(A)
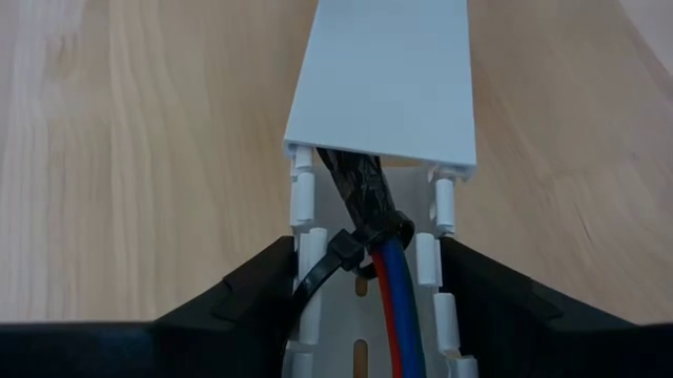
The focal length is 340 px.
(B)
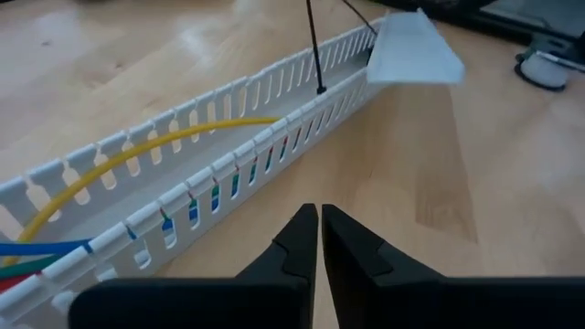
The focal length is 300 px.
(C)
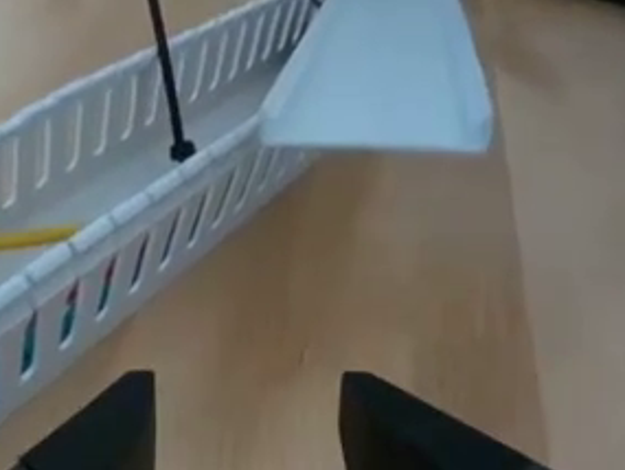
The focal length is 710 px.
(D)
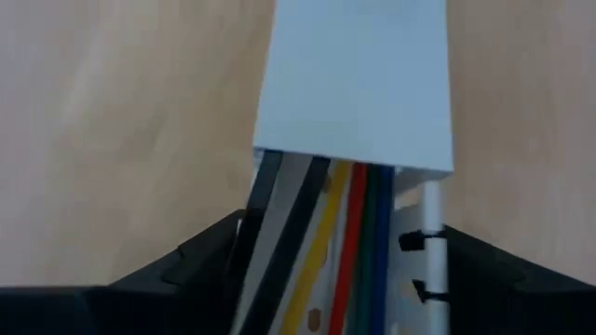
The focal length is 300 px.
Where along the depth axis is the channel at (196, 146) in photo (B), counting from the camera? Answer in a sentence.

The channel at (196, 146) in photo (B) appears at a camera distance of 0.201 metres.

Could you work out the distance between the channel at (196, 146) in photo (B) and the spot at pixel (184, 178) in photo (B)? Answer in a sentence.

Taking depth into account, the channel at (196, 146) in photo (B) and the spot at pixel (184, 178) in photo (B) are 0.025 metres apart.

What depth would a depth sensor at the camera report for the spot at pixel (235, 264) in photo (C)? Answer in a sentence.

The spot at pixel (235, 264) in photo (C) is at a depth of 0.240 metres.

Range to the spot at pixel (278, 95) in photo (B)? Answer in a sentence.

The spot at pixel (278, 95) in photo (B) appears at a camera distance of 0.244 metres.

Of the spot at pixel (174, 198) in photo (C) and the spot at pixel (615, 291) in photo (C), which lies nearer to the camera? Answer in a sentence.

Between the spot at pixel (174, 198) in photo (C) and the spot at pixel (615, 291) in photo (C), the one closer to the camera is the spot at pixel (174, 198) in photo (C).

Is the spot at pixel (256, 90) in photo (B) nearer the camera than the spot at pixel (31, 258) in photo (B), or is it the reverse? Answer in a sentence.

Out of the spot at pixel (256, 90) in photo (B) and the spot at pixel (31, 258) in photo (B), closest to the camera is the spot at pixel (31, 258) in photo (B).

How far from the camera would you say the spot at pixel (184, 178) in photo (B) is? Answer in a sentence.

The spot at pixel (184, 178) in photo (B) lies at roughly 0.189 metres from the camera.

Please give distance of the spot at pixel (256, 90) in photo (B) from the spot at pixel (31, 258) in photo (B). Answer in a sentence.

The direct distance between the spot at pixel (256, 90) in photo (B) and the spot at pixel (31, 258) in photo (B) works out to 0.155 metres.

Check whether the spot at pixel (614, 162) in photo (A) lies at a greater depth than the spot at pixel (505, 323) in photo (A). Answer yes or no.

yes

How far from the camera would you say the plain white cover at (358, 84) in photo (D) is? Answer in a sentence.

The plain white cover at (358, 84) in photo (D) is at a depth of 0.083 metres.

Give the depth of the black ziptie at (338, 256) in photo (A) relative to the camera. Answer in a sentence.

The range from the camera to the black ziptie at (338, 256) in photo (A) is 0.089 metres.

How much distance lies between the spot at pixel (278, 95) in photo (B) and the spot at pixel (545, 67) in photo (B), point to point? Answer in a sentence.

The estimated distance from the spot at pixel (545, 67) in photo (B) to the spot at pixel (278, 95) in photo (B) is 0.379 metres.

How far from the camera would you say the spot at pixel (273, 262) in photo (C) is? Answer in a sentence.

In camera coordinates, the spot at pixel (273, 262) in photo (C) has a depth of 0.247 metres.

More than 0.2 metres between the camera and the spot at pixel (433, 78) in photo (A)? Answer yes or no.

no

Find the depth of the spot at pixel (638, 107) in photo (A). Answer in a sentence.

The spot at pixel (638, 107) in photo (A) sits 0.154 metres from the camera.

